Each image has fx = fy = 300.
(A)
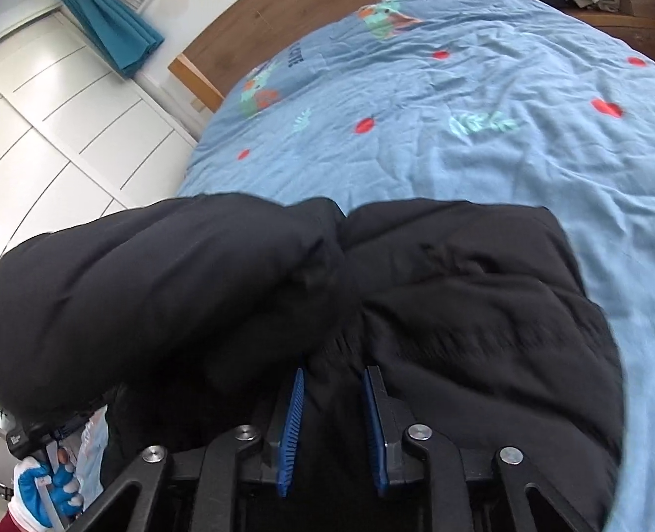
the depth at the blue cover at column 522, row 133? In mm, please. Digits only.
252
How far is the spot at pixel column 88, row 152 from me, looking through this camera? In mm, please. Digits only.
1028
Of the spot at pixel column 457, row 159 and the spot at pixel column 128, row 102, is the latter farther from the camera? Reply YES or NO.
YES
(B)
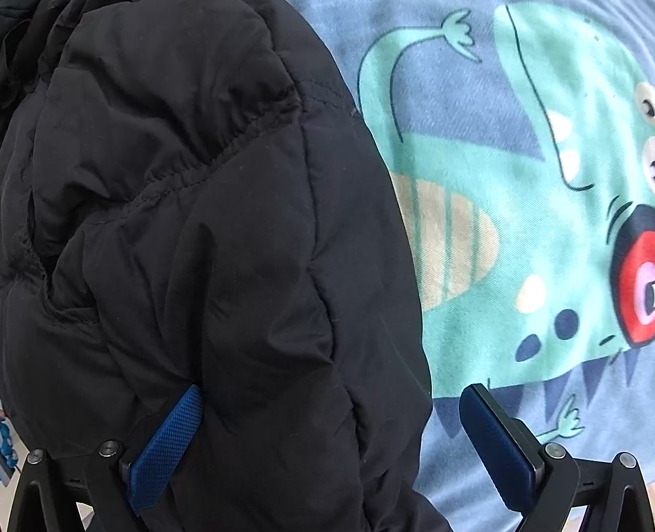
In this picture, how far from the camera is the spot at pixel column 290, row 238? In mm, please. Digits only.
95
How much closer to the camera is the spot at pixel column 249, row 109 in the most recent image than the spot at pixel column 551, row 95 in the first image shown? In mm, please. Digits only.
141
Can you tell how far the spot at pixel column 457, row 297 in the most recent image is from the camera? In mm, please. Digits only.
160
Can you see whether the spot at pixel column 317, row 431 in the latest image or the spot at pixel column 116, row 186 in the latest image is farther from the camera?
spot at pixel column 116, row 186 in the latest image
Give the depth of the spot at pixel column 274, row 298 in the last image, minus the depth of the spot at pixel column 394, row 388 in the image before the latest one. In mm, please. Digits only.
-30
